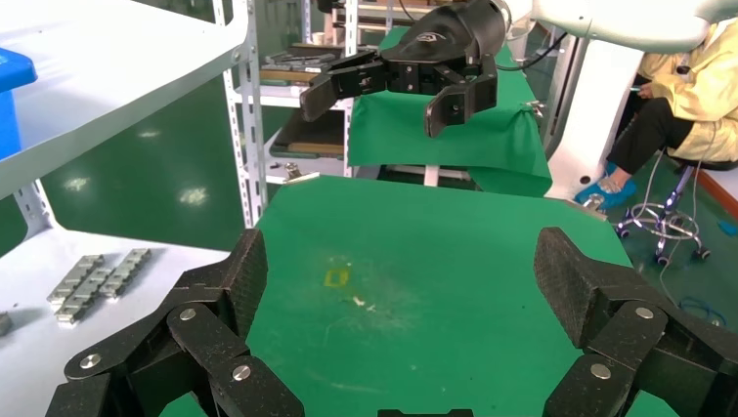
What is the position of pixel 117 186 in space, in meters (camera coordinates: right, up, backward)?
(-1.318, 0.117, -2.220)

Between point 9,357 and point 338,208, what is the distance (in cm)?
52.2

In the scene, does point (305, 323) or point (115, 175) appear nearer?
point (305, 323)

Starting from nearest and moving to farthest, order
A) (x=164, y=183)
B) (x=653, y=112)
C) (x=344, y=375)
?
1. (x=344, y=375)
2. (x=653, y=112)
3. (x=164, y=183)

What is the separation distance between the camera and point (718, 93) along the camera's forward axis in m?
1.567

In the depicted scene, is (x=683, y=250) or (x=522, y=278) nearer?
(x=522, y=278)

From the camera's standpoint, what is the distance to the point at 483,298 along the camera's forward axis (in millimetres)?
578

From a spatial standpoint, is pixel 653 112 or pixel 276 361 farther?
pixel 653 112

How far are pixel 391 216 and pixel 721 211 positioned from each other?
102.79 inches

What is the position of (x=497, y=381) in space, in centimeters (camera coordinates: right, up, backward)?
(14.2, -19.2, -46.8)

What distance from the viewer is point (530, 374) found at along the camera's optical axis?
0.479 m

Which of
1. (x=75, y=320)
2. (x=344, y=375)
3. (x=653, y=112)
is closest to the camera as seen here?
(x=344, y=375)

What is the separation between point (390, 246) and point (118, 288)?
17.89 inches

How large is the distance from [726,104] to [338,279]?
1.761m

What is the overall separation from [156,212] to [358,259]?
1739mm

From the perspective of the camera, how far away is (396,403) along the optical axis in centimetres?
43.8

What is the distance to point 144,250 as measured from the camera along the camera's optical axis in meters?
0.777

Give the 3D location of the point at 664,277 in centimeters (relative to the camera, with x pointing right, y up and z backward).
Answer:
(134.0, -31.6, -191.0)

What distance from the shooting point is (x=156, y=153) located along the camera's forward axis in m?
2.545

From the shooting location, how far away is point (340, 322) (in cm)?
52.7

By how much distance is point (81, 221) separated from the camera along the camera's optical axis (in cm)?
196.0

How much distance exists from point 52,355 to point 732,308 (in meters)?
2.321

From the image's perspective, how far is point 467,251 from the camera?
0.666m
